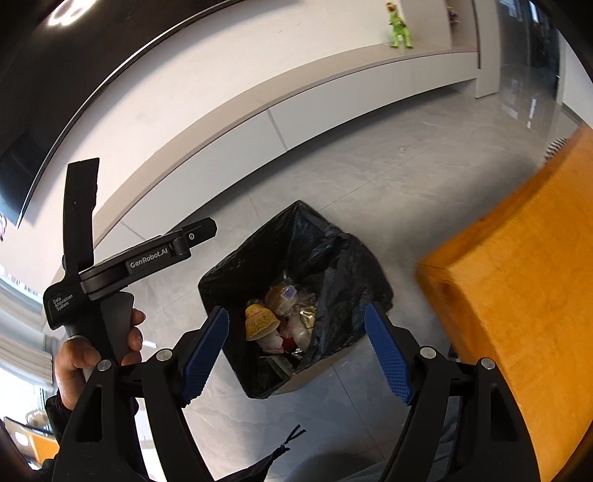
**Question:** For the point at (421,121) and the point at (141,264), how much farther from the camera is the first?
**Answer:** About 28.6 inches

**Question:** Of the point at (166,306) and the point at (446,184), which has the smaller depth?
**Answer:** The point at (446,184)

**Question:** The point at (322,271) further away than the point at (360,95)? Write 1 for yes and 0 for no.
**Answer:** 0

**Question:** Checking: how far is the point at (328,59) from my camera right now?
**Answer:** About 27.4 inches

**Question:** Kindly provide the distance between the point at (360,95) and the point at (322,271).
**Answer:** About 25.5 inches

